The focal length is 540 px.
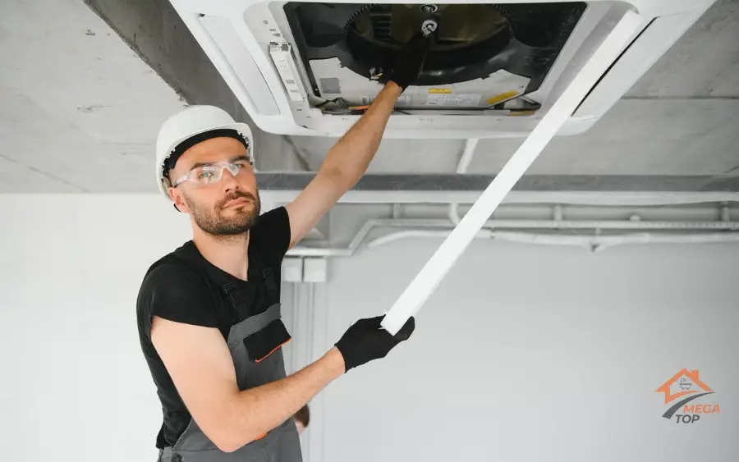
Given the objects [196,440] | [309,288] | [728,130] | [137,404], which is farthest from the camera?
[309,288]

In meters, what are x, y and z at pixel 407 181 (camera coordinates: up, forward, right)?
(0.15, 1.64, 0.12)

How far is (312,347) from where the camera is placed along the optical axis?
3248 mm

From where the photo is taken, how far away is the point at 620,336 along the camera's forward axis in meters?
3.23

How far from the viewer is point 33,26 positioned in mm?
1019

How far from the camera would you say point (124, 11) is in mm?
1047

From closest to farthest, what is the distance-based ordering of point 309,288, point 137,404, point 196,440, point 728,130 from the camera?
point 196,440
point 728,130
point 137,404
point 309,288

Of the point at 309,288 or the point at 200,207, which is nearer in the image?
the point at 200,207

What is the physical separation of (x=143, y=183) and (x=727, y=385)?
136 inches

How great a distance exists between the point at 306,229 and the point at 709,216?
2914 millimetres

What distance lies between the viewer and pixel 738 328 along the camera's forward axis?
3.22 meters

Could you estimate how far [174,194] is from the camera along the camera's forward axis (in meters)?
1.19

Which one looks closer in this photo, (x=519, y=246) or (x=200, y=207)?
(x=200, y=207)

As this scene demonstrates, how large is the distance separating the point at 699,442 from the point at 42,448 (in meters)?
3.66

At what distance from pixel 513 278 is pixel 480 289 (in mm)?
210

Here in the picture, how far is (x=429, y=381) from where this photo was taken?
126 inches

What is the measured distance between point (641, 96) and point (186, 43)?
1.47 meters

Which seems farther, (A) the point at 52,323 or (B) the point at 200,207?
(A) the point at 52,323

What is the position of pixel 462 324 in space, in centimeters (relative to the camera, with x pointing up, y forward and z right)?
(-56, 323, 56)

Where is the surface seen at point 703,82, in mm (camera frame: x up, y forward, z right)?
(472, 1716, 1059)

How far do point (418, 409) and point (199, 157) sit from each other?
2.47 metres

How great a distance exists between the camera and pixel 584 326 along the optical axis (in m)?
3.23

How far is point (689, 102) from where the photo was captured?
1866 mm
